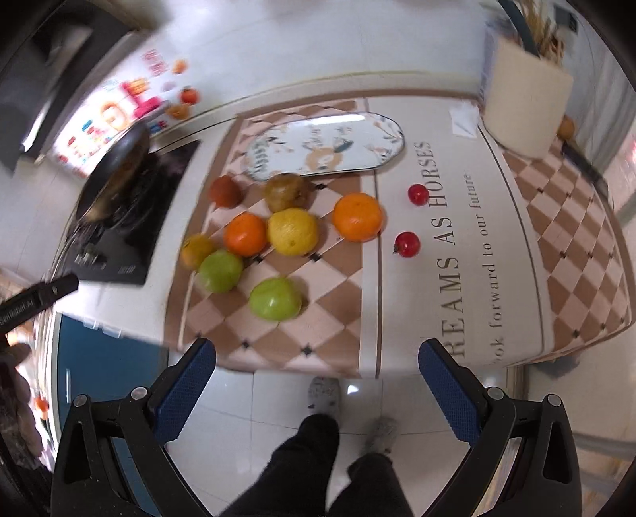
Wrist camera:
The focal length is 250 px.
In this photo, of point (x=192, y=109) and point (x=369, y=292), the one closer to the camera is point (x=369, y=292).
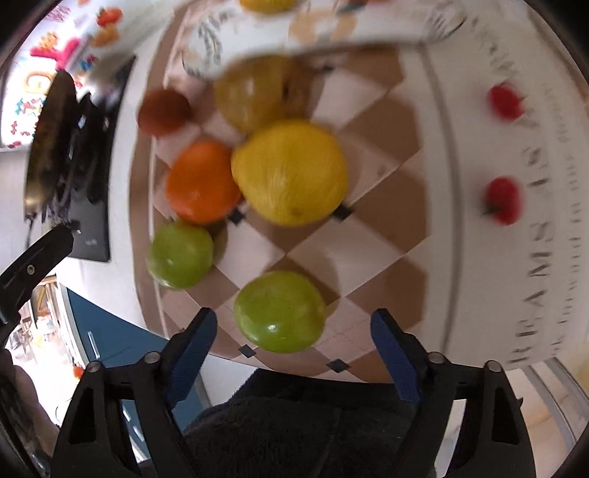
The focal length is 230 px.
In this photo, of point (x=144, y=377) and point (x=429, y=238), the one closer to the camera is point (x=144, y=377).
